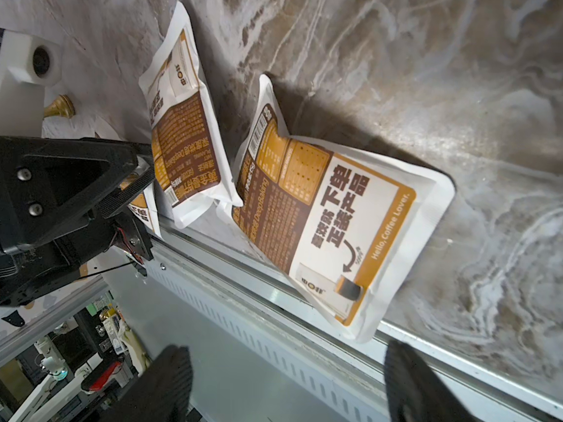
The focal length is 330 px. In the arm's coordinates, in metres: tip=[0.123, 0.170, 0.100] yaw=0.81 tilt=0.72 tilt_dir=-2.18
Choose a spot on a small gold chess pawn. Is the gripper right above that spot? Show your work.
Small gold chess pawn: at (61, 107)
Going straight down, the gripper lands at: (410, 217)
Offset right in the picture: about -0.434 m
Offset up in the picture: about -0.064 m, ignoring height (the point only appears above the landing spot because of the viewpoint)
Picture right, in the arm's axes = (cos(yaw), sin(yaw)) = (cos(0.81), sin(0.81)) = (0.689, 0.724)
Picture up, in the arm's axes = (-sin(yaw), cos(yaw)) = (-0.724, 0.689)
Move = offset right * picture right + offset up * picture up = -0.434 * (0.689, 0.724) + (-0.064) * (-0.724, 0.689) = (-0.253, -0.358) m
New position = tip + move = (0.123, 0.170) + (-0.253, -0.358) = (-0.130, -0.188) m
Distance to move = sqrt((-0.253)^2 + (-0.358)^2) = 0.438 m
Lined up (within 0.02 m)? 0.438 >= 0.02, so no
